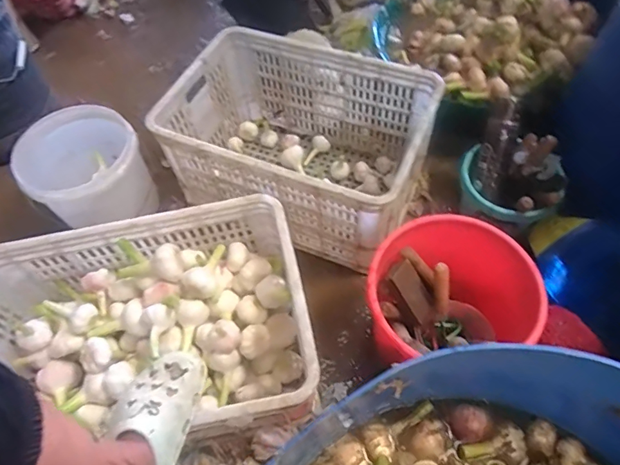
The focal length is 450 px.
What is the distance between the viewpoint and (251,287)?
84.3 cm

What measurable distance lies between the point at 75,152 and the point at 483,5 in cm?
107.7

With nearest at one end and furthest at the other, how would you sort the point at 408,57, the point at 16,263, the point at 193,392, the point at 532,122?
1. the point at 193,392
2. the point at 16,263
3. the point at 532,122
4. the point at 408,57

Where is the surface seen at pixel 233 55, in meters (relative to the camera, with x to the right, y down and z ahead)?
(-0.185, -0.427, 1.090)

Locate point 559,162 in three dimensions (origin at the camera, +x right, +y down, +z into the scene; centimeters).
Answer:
(52.3, -14.7, 94.9)

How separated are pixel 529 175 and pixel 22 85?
4.126ft

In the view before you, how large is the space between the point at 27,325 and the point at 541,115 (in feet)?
3.808

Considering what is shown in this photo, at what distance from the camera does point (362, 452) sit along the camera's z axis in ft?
2.057

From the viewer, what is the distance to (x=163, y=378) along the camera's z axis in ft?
1.948

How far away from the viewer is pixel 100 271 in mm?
845

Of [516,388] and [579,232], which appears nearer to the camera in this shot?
[516,388]

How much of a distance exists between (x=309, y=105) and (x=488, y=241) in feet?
1.921

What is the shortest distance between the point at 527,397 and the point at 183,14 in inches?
63.40

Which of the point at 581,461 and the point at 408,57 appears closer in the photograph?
the point at 581,461

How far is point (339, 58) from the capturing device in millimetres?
1016

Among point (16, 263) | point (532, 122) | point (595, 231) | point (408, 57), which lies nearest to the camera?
point (16, 263)

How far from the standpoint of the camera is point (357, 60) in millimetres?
1003

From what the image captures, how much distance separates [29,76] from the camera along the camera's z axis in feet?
3.802

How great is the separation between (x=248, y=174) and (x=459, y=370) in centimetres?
54.9

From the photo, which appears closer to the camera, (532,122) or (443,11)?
(532,122)

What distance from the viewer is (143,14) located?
165.0 centimetres

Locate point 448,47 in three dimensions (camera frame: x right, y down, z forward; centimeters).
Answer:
(34.8, -46.6, 113.4)

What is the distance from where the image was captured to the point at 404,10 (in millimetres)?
1305
